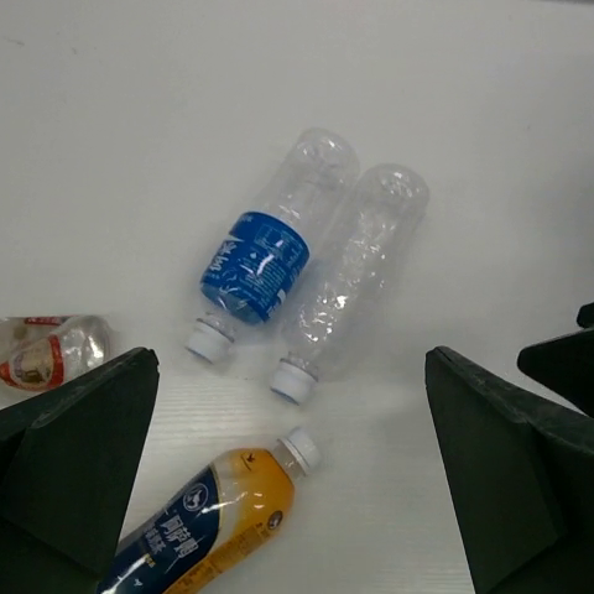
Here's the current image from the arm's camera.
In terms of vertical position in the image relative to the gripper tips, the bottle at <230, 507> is further down.
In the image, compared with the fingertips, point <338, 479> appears lower.
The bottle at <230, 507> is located 7.3 in from the end effector's fingertips.
